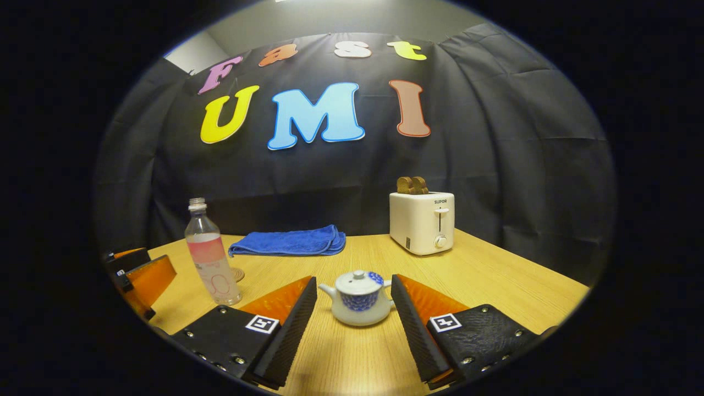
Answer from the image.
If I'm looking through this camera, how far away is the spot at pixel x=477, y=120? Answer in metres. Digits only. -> 0.542
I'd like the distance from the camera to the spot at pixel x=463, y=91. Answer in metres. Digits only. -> 0.548
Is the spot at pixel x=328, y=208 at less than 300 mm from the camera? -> no
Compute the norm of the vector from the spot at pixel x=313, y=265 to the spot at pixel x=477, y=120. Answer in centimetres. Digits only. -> 88.7
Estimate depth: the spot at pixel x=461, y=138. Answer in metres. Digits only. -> 0.601
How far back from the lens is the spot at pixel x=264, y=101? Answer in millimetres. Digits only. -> 571
